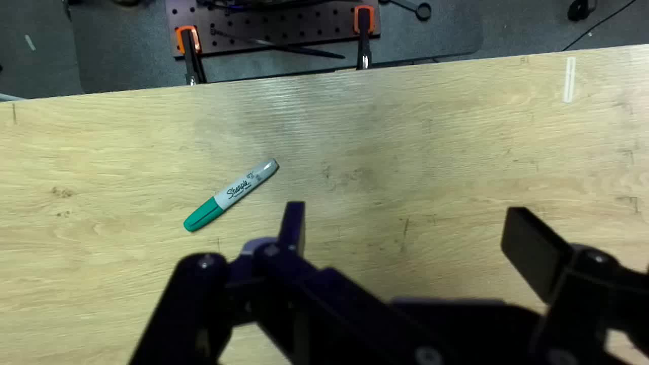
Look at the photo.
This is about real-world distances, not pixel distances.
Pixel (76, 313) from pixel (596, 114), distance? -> 71.0 centimeters
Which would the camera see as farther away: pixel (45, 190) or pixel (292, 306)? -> pixel (45, 190)
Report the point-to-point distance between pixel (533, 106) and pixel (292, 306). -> 48.5 centimeters
